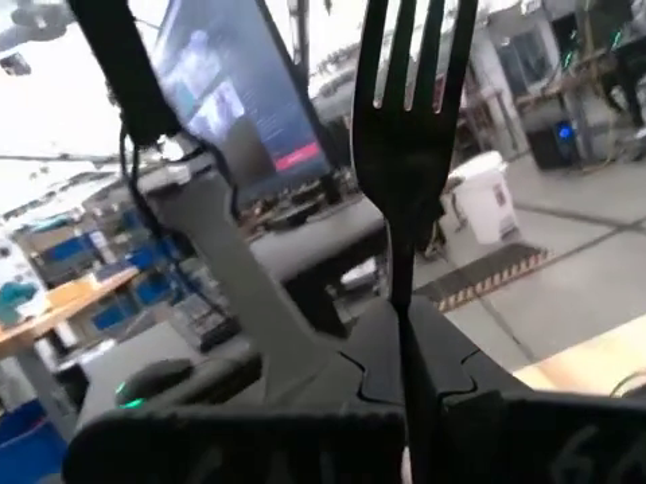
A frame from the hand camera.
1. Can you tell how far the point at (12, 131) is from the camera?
3.766 m
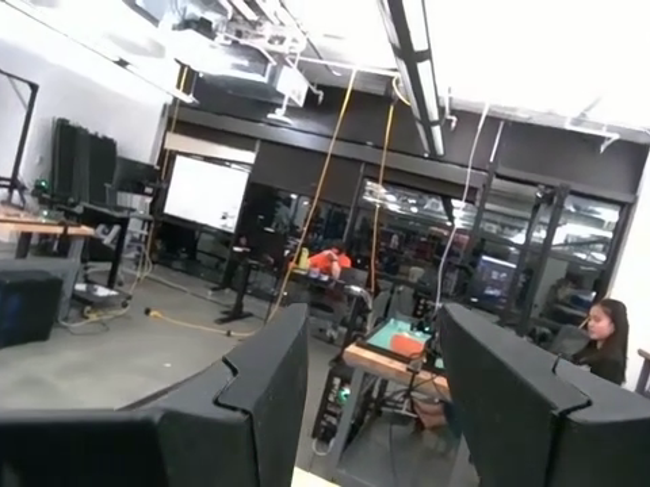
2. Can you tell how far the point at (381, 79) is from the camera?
4.715 m
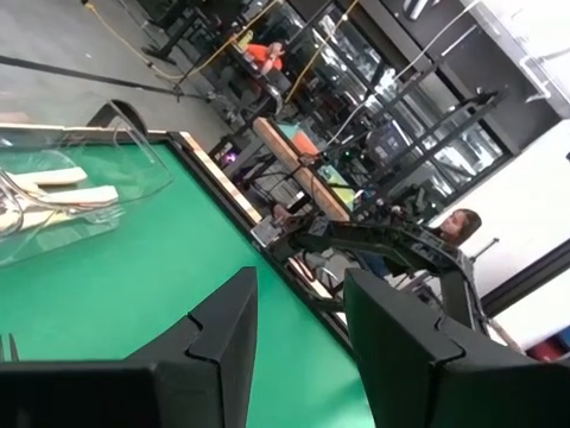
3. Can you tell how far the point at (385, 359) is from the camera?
0.079 m
